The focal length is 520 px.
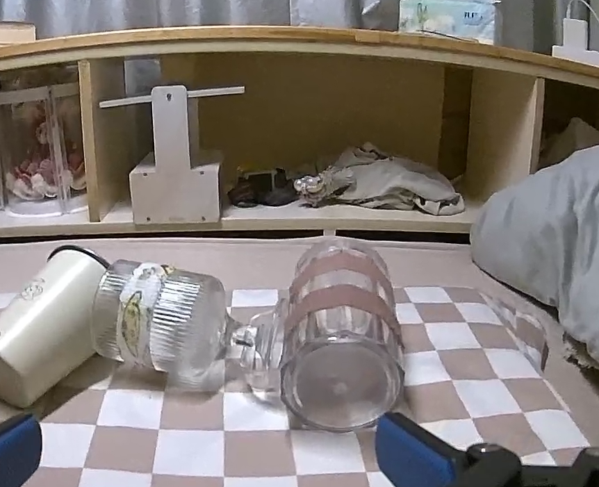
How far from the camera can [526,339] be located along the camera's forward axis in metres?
0.518

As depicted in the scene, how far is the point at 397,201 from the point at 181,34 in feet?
1.424

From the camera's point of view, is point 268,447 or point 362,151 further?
point 362,151

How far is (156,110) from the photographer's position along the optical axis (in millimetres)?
701

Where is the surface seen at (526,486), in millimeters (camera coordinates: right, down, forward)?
(43, 42, 79)

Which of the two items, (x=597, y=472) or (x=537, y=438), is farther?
(x=537, y=438)

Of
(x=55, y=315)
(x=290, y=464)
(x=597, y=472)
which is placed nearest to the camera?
(x=597, y=472)

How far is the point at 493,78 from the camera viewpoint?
906mm

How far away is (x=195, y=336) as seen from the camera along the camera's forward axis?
1.087 ft

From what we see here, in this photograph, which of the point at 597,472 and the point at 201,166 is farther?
the point at 201,166

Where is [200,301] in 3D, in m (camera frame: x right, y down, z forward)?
(-0.065, 0.038, 0.337)

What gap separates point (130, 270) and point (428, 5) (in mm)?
764

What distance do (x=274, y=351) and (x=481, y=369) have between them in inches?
6.31

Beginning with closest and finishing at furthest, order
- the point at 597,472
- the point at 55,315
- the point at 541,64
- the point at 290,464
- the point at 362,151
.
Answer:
the point at 597,472
the point at 290,464
the point at 55,315
the point at 541,64
the point at 362,151

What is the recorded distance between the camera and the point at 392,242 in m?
0.796

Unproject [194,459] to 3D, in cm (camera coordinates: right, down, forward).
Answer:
(-5.9, 12.5, 27.7)

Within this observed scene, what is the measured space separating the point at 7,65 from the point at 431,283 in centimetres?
68.1

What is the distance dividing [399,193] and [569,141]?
0.413 metres

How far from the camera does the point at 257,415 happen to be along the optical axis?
12.50 inches

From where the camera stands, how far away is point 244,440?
0.295 m

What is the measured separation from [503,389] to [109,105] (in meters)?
0.633

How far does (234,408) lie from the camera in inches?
12.74

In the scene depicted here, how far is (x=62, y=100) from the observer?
0.751m
